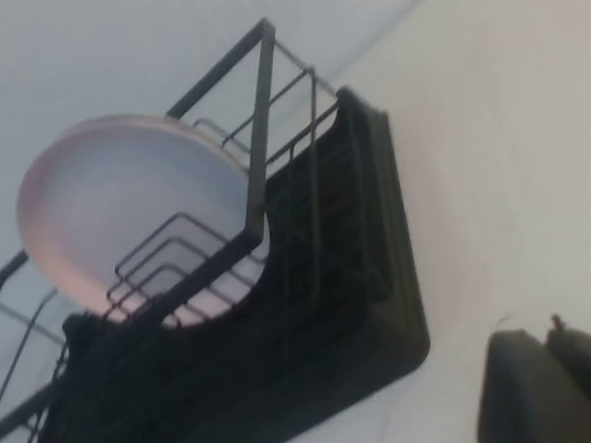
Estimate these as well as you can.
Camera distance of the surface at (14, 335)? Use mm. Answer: 978 mm
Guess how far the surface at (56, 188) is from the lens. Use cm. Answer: 55.5 cm
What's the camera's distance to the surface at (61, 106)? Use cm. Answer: 77.5 cm
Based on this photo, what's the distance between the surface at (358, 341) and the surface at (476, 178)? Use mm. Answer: 146 mm
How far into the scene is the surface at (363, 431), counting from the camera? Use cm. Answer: 42.3 cm
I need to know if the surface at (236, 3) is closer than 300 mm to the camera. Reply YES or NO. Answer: NO
